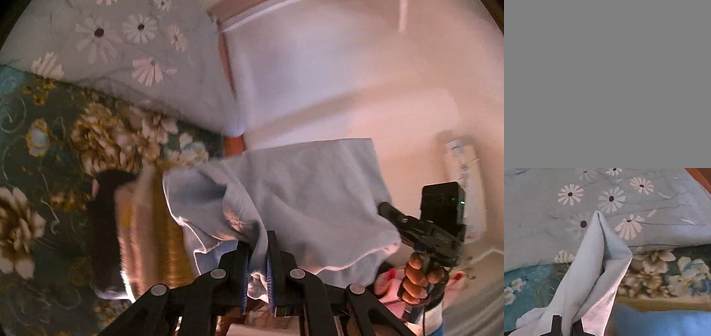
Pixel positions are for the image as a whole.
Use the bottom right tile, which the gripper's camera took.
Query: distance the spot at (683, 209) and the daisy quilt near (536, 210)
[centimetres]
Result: 84.7cm
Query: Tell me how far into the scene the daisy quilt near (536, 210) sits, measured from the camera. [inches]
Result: 39.6in
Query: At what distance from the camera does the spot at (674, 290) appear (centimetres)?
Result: 57.7cm
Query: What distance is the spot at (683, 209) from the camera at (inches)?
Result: 29.3in
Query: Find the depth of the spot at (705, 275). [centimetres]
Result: 58.3cm
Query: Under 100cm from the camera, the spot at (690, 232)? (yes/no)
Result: yes
